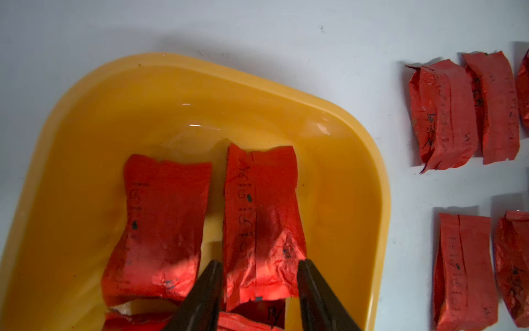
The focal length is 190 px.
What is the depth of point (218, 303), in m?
0.087
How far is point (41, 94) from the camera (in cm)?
13.3
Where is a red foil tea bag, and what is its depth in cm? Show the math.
Pixel: (153, 263)
Opposite edges: (124, 230), (201, 239)
Size in pixels = √((201 − 124)² + (239 − 230)²) = 78 px
Real size ≈ 4.5 cm
Distance = focal length × real size / size in pixels = 190 × 4.5 / 78 = 11.0 cm
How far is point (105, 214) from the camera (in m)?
0.112
